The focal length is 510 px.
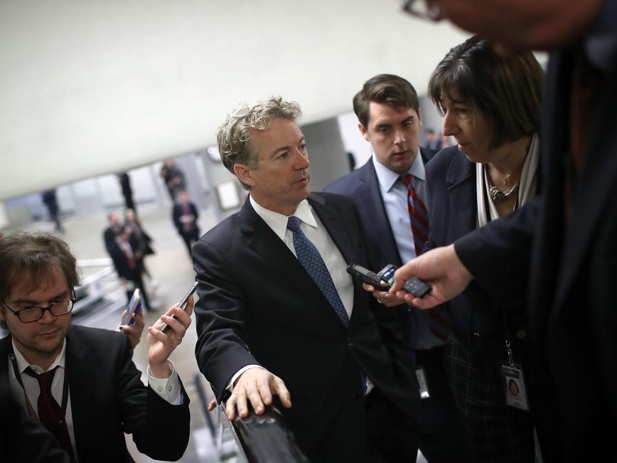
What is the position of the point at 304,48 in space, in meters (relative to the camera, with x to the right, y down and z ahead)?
(-0.02, -1.08, 3.00)

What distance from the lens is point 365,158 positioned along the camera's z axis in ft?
17.5

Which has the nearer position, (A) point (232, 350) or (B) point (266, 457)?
(B) point (266, 457)

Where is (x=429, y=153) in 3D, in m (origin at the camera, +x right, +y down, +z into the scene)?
(0.70, -0.45, 2.96)

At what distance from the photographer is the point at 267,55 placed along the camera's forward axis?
9.68ft

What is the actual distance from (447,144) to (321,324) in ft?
18.0

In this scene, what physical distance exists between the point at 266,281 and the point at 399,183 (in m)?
1.19

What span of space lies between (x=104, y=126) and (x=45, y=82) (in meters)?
0.36

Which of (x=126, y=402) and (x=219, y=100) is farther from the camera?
(x=219, y=100)

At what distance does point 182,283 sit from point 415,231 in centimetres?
777

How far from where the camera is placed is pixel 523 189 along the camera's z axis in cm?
162

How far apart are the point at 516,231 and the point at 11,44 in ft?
8.42

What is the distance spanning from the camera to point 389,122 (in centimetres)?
279

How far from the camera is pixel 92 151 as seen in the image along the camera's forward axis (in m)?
2.74

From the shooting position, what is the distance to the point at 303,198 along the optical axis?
6.92 feet

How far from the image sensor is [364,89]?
2.86 m

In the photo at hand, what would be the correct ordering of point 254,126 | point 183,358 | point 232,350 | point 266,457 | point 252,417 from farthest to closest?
point 183,358 > point 254,126 > point 232,350 > point 252,417 > point 266,457

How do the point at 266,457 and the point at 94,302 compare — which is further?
the point at 94,302

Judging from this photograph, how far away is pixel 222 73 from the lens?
291cm

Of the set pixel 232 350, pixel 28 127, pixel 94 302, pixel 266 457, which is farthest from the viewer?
pixel 94 302

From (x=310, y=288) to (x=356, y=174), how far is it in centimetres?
117

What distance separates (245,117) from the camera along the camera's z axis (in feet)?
7.05

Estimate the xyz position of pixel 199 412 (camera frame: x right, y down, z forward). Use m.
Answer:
(-0.89, 1.48, 4.13)
